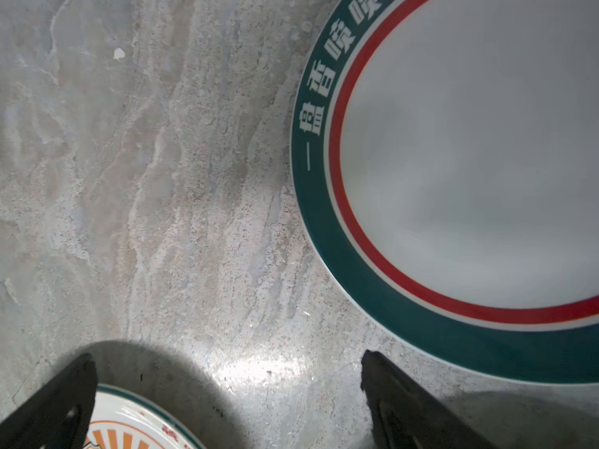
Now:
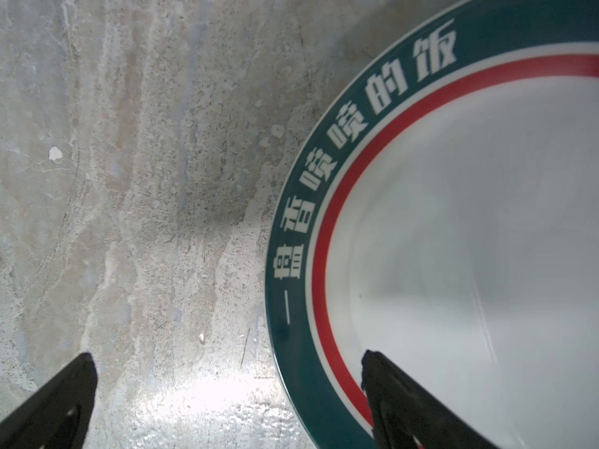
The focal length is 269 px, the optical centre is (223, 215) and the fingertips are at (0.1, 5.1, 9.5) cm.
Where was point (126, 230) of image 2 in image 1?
[174, 116]
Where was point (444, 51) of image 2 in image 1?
out of view
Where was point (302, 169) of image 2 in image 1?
[327, 37]
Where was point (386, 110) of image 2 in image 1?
out of view
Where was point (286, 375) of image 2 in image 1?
[305, 209]
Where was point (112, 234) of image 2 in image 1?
[162, 120]
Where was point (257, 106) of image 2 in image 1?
[291, 6]
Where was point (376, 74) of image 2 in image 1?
out of view
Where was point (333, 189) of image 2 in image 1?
[351, 60]
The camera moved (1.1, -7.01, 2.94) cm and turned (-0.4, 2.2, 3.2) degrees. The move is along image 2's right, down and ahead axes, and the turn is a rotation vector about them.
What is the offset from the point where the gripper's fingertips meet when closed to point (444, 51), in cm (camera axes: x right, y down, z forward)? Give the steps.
Match in image 1: out of view, so can't triangulate
Estimated depth ≈ 9.8 cm
Right of the camera ≈ 8.1 cm
Down from the camera ≈ -5.6 cm
Offset = (right, down, depth) - fingertips = (8.1, -5.6, 9.8) - (0.1, 5.1, 9.5) = (8.0, -10.7, 0.3) cm
Would the fingertips close on that exact spot? no
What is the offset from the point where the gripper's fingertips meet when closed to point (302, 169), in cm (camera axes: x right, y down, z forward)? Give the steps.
Match in image 1: (327, 37)
Lens distortion: small, but non-square pixels can throw off triangulation
Estimated depth ≈ 10.7 cm
Right of the camera = (x - centre x) * depth / focal length = (302 - 223) * 10.7 / 269 = 3.1 cm
Down from the camera = (y - centre y) * depth / focal length = (169 - 215) * 10.7 / 269 = -1.8 cm
Offset = (right, down, depth) - fingertips = (3.1, -1.8, 10.7) - (0.1, 5.1, 9.5) = (3.0, -6.9, 1.2) cm
Would the fingertips close on that exact spot? no
